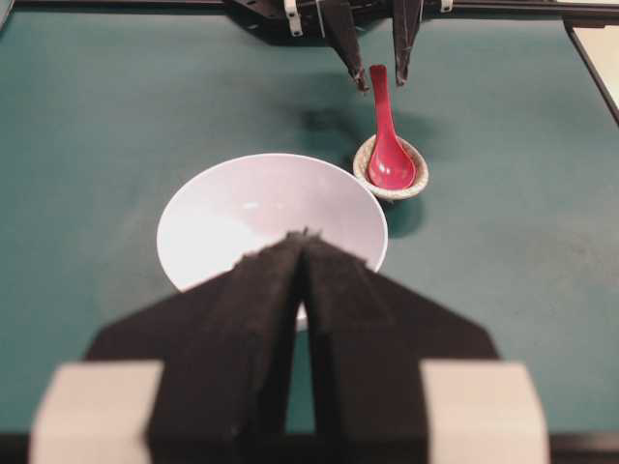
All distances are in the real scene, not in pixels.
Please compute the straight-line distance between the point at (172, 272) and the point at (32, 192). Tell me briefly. I get 6.3 inches.
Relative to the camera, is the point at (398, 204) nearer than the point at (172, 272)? no
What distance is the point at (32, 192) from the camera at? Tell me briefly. It's 16.6 inches away.
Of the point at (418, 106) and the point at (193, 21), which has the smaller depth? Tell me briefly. That would be the point at (418, 106).
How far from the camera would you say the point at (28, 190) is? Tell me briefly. About 16.6 inches.
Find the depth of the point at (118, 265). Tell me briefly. 14.9 inches.
